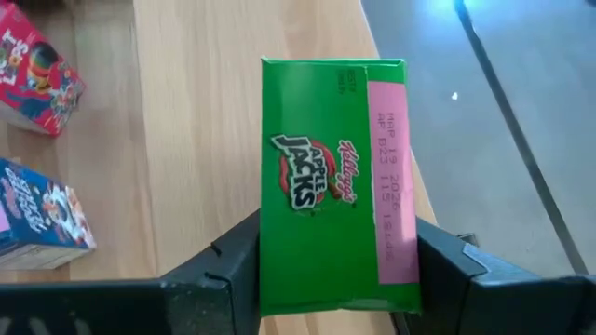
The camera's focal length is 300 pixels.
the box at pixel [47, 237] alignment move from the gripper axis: 211 millimeters left, then 78 millimeters down.
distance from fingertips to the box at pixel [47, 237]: 247 millimeters.
